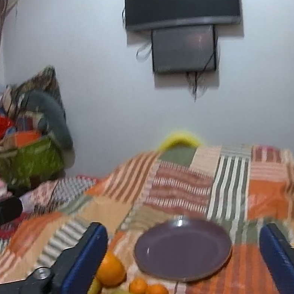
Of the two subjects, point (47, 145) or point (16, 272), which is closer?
point (16, 272)

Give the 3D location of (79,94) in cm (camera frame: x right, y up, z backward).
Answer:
(-52.3, 40.6, -168.2)

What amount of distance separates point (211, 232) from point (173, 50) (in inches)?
45.67

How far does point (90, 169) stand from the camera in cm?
183.1

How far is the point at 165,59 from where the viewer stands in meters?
1.347

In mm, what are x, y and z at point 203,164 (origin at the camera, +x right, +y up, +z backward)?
(183, -56, -740)

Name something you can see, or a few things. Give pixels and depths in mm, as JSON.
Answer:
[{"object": "purple plate", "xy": [183, 249], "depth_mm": 420}]

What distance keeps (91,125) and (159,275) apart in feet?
4.870

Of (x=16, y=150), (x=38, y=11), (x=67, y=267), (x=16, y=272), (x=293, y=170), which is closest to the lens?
(x=67, y=267)

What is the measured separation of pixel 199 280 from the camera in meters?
0.338

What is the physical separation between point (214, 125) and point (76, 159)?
1.123 metres

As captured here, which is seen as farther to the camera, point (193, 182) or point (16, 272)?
point (193, 182)

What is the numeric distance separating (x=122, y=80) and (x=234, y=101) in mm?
764

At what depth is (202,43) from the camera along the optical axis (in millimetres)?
1256

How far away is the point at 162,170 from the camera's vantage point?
0.713m

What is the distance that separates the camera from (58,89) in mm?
1713

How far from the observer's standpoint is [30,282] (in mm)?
70

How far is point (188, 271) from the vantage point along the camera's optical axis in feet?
1.172
